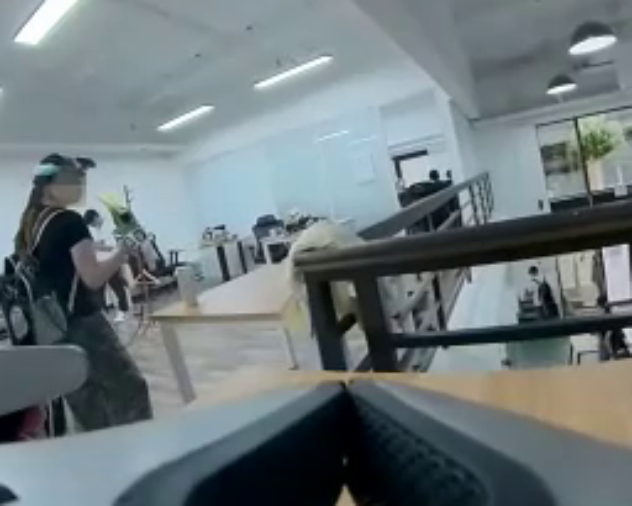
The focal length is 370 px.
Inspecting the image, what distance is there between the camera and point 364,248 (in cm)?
83.7

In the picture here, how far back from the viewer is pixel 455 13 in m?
4.167

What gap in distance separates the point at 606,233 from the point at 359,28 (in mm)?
5340

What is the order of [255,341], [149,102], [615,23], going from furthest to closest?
[149,102] → [615,23] → [255,341]

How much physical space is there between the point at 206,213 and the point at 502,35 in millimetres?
5627

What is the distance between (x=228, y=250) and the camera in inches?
228.24

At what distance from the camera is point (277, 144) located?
5.663 meters

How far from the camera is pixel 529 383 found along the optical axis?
1.884 ft

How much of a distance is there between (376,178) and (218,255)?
269.9cm

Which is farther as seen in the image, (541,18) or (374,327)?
(541,18)

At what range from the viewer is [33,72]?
401.6cm

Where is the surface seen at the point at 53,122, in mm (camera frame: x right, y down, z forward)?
(-4022, -1856, 4827)

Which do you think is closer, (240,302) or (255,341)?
(240,302)

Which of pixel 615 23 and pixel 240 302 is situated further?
pixel 615 23

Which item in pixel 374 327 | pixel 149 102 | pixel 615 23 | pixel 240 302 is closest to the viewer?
pixel 374 327

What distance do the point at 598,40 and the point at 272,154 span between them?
15.190ft

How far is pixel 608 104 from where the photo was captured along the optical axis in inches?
185.99

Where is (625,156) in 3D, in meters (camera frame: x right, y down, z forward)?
(5.045, -1.447, 4.763)

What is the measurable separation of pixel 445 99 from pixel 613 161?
314.6cm

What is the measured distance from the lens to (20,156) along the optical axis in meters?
4.524

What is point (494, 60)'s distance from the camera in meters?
5.529

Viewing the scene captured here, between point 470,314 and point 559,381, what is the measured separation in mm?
2000

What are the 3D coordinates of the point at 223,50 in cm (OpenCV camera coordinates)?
(-140.5, -292.5, 490.3)
